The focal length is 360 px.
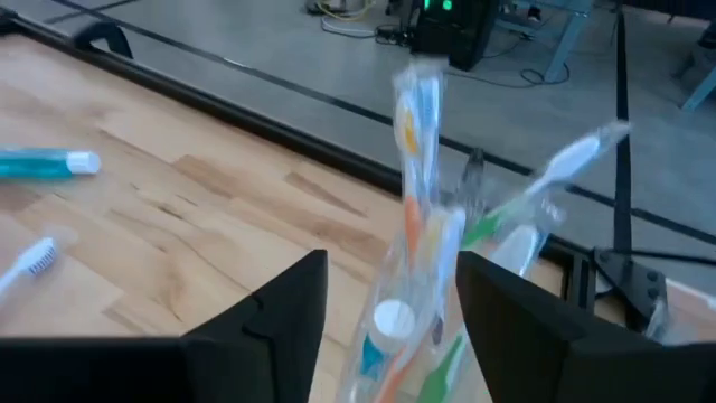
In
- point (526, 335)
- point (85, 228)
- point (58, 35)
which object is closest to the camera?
point (526, 335)

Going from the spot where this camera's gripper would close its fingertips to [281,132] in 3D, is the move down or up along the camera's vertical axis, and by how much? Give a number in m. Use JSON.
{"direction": "up", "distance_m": 0.103}

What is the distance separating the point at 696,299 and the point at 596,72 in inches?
125.52

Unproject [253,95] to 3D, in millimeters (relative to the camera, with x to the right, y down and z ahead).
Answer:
(-630, -648, 2183)

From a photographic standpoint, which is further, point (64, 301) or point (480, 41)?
point (480, 41)

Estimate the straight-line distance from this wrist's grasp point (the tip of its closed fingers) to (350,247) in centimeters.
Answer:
23.8

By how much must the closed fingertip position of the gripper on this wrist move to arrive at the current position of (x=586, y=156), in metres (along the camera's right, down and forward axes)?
(0.124, -0.046, 0.103)

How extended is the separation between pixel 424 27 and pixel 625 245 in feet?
6.553

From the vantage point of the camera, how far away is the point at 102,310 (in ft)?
0.915

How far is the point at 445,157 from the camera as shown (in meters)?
1.890

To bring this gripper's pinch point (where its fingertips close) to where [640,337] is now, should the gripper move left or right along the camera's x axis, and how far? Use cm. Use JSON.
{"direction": "right", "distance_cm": 3.6}

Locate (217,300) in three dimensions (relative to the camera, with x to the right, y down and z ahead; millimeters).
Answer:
(-114, 79, 294)

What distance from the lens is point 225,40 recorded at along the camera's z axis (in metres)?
2.697

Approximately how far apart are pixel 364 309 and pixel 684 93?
3536 mm

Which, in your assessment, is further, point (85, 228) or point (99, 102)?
point (99, 102)

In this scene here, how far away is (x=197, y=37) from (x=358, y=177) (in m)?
2.850

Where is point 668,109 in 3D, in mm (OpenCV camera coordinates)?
(2153, -655, 2501)

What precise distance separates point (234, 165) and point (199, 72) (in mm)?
2258

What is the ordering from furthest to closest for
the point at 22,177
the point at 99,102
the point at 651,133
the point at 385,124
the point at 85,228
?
the point at 651,133 → the point at 385,124 → the point at 99,102 → the point at 22,177 → the point at 85,228

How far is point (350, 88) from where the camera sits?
2.355 metres

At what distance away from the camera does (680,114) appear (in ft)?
8.077

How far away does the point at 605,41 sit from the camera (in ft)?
10.932

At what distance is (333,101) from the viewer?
2196 mm

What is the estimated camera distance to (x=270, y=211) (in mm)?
368

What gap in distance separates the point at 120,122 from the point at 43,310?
0.837 ft

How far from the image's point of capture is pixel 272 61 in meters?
2.537

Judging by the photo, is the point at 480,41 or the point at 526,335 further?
the point at 480,41
